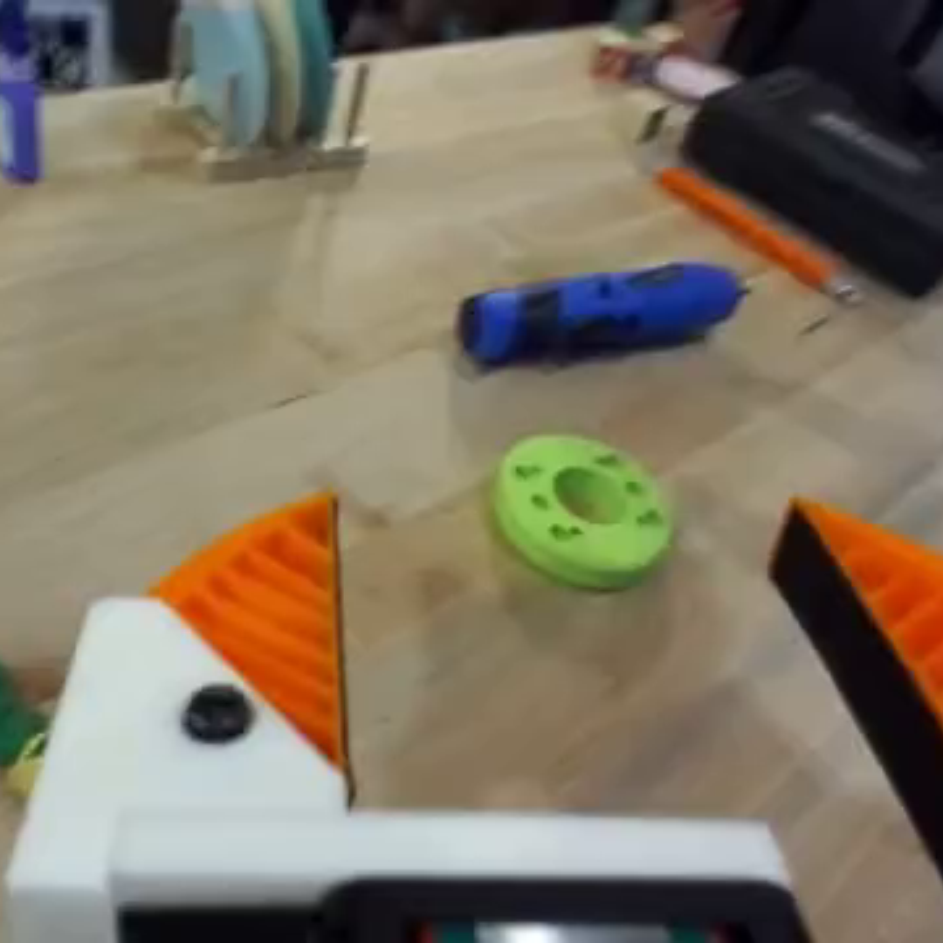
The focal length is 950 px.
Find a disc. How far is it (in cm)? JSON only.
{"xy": [585, 514], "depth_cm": 48.9}
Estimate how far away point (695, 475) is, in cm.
53.2
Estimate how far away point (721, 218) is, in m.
0.745
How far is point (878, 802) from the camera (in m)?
0.414
